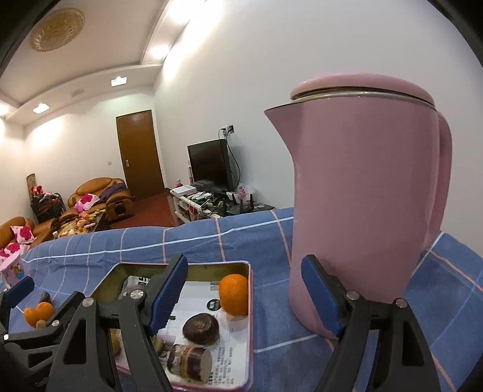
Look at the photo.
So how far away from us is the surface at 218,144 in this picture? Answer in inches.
~58.2 inches
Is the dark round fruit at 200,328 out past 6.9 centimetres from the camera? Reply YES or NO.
YES
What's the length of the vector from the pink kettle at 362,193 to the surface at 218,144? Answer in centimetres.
~151.4 centimetres
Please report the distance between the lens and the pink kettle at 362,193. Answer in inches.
~3.3 inches
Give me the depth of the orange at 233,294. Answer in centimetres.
~17.3 centimetres
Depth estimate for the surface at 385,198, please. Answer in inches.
~2.9 inches
